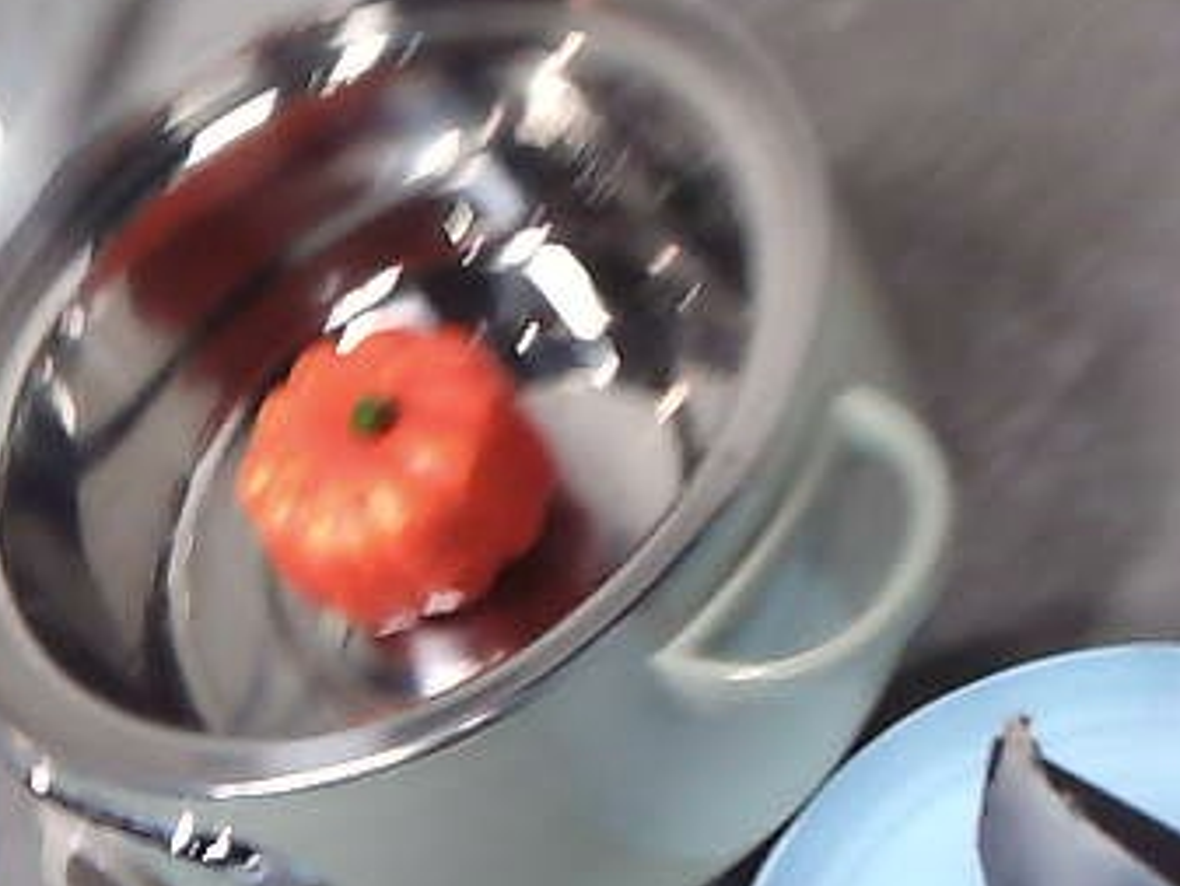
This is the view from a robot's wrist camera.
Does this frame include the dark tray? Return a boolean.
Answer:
False
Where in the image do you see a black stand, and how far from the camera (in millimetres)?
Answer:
I can't answer that: there isn't a black stand in the photo.
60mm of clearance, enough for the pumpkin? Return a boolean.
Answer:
False
